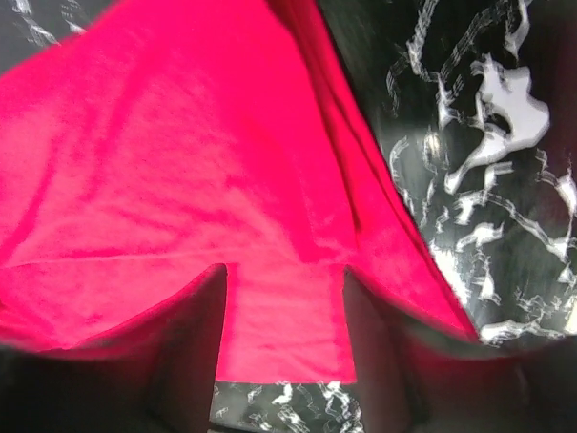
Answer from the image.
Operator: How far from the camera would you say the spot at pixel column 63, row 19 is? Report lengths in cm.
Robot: 17.6 cm
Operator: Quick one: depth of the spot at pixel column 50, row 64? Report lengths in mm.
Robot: 192 mm
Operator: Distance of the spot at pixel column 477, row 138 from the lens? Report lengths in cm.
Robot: 15.7 cm
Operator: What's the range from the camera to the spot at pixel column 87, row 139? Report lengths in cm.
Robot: 21.7 cm
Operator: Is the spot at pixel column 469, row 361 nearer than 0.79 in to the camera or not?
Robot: no
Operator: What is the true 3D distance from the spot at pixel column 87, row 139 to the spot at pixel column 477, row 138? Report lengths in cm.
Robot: 20.6 cm
